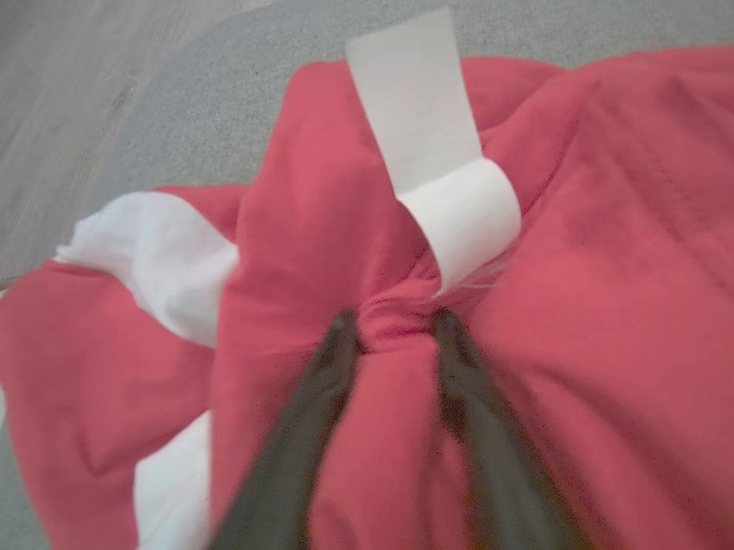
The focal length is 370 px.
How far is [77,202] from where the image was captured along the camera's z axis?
72.8cm

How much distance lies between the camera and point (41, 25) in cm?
100.7

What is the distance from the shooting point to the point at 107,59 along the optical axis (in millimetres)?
877

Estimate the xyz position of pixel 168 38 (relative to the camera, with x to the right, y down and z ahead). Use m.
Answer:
(-0.437, -0.523, 0.861)

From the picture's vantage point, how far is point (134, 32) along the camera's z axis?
0.90 metres

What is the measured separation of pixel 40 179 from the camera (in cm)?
77.5

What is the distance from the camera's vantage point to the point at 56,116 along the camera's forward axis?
840 millimetres

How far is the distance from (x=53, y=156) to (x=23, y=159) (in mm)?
85

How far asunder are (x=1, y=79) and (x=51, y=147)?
1.195 ft

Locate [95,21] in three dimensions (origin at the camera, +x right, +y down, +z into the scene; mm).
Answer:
(-668, -624, 955)

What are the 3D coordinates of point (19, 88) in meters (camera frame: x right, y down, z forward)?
(-0.817, -0.439, 0.912)

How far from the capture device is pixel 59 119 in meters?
0.83

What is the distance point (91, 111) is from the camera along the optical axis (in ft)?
2.69

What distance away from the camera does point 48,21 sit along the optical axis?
1006 mm
